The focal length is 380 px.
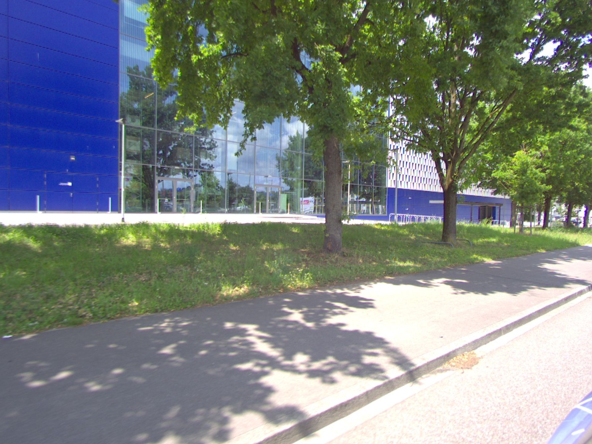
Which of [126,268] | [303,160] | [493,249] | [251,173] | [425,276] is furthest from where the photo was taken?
[303,160]

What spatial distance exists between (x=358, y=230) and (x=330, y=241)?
652 centimetres

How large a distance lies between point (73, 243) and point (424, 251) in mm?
11030

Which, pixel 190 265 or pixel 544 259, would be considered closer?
pixel 190 265

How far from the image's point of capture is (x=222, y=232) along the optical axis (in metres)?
12.7

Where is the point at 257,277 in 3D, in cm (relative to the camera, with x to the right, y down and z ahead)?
(-73, 100, 714)

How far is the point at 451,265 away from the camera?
10646 millimetres

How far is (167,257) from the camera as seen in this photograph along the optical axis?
825 cm

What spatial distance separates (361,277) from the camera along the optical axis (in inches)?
316

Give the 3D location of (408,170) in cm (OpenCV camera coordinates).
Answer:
(1333, -587, 4502)

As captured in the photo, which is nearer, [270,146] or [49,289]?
[49,289]

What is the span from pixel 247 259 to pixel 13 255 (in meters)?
4.76

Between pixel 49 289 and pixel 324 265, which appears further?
pixel 324 265

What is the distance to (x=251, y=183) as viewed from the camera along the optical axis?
2910 cm

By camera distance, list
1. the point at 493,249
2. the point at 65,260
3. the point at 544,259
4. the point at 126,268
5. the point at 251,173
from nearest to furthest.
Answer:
the point at 126,268
the point at 65,260
the point at 544,259
the point at 493,249
the point at 251,173

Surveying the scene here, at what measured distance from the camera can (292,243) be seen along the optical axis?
12.7 metres

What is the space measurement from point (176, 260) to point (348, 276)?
371 centimetres

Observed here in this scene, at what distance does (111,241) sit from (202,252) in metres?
2.15

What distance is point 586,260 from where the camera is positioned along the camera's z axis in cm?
1336

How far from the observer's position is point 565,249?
55.9ft

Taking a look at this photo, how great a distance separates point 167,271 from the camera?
7.20 m

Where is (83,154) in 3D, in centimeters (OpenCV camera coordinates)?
(-1192, -363, 2077)

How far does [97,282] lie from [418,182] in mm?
44893
